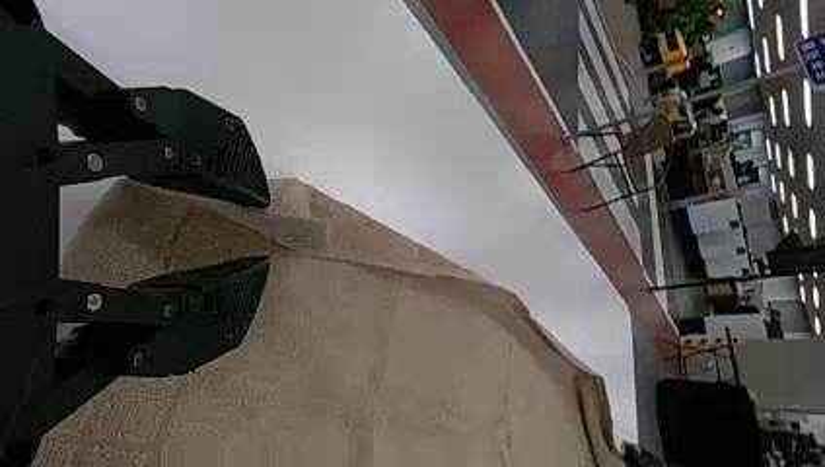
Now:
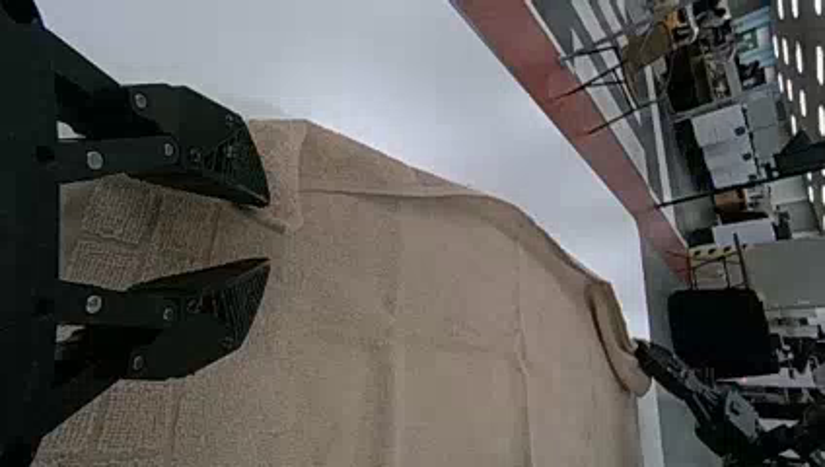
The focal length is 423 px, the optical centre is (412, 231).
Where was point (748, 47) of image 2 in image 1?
[742, 147]
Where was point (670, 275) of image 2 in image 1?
[660, 362]
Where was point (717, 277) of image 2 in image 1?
[707, 369]
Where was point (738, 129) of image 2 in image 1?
[733, 222]
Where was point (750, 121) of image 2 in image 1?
[744, 216]
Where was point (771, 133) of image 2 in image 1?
[764, 230]
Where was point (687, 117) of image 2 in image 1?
[683, 205]
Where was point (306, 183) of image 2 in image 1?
[309, 248]
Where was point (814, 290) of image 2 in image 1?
[809, 398]
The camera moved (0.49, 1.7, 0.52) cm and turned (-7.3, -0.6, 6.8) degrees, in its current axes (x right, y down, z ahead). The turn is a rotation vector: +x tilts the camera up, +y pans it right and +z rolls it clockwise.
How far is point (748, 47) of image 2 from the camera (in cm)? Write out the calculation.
Same point in image 1: (742, 147)
Lens distortion: small
Corrected for the turn = (742, 147) rotated by (7.3, 0.6, -6.8) degrees = (747, 47)
Disparity in x = 747 - 748 = -1 px, too small to triangulate
Estimated depth ≈ 669.9 cm
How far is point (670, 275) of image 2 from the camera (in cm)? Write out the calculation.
Same point in image 1: (660, 362)
Lens distortion: small
Corrected for the turn = (660, 362) rotated by (7.3, 0.6, -6.8) degrees = (670, 276)
Disparity in y = 276 - 275 = 1 px, too small to triangulate
Estimated depth ≈ 528.9 cm
